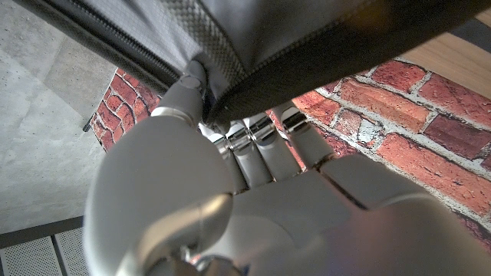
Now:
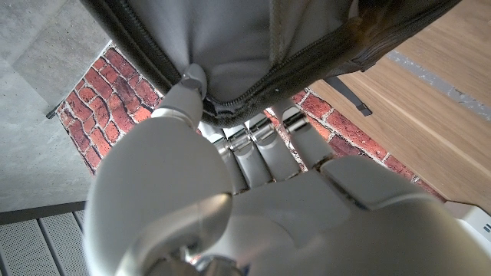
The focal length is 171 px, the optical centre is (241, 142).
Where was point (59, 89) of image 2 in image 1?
[90, 101]
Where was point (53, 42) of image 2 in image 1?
[76, 53]
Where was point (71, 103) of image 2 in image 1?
[101, 114]
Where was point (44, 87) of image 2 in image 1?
[76, 101]
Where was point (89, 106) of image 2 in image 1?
[117, 115]
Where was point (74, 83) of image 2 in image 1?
[103, 93]
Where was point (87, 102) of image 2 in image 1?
[115, 110]
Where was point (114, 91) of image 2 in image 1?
[138, 95]
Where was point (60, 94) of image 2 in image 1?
[91, 106]
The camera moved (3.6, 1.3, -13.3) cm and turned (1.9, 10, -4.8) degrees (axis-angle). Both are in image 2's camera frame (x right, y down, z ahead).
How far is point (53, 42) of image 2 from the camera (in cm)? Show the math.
Match in image 1: (76, 53)
Lens distortion: small, but non-square pixels can throw off triangulation
Depth: about 69.5 cm
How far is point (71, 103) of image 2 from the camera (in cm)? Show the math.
Match in image 1: (101, 114)
Lens distortion: small
With the camera's turn undone = (101, 114) rotated by (-1.9, -10, 4.8) degrees = (47, 100)
Shift in x = 47 - 71 = -24 px
Pixels from centre = 47 - 241 = -194 px
Depth = (focal length * move right - pixels from centre * move ahead) / shift = (171 * 3.6 - (-194) * (-13.3)) / (-24) = (615.6 - 2580.2) / (-24) = -1964.6 / (-24) = 81.9 cm
